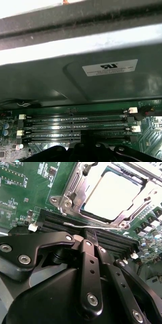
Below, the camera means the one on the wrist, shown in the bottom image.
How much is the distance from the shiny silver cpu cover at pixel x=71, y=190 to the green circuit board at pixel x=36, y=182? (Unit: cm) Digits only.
3.2
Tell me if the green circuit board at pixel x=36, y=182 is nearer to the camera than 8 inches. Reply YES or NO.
YES.
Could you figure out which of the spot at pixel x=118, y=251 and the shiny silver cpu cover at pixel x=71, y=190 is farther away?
spot at pixel x=118, y=251
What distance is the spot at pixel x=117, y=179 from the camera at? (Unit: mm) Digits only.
109
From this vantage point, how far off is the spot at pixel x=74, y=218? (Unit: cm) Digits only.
15.1
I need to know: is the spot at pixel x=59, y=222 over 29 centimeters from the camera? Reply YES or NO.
NO.
